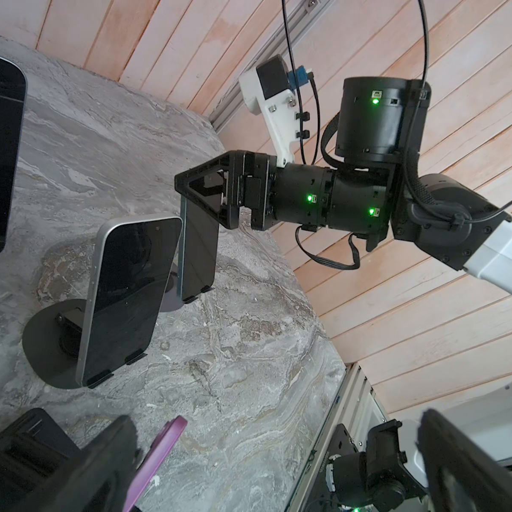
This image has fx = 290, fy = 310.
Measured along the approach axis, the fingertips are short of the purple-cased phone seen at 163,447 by 3.6 cm.
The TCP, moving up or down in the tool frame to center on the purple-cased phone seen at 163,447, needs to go 6.8 cm down.
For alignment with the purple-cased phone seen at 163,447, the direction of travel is left.
